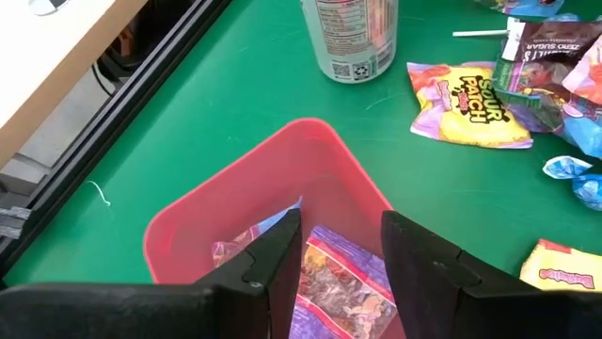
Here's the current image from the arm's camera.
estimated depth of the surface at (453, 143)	219mm
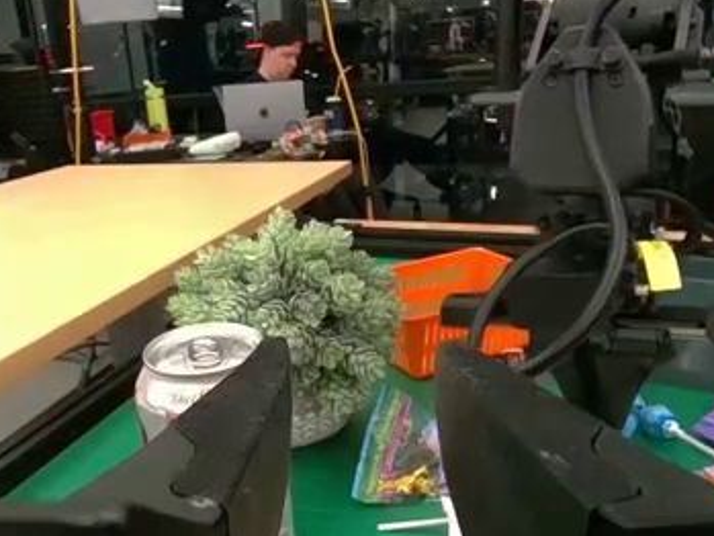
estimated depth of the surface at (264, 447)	73mm
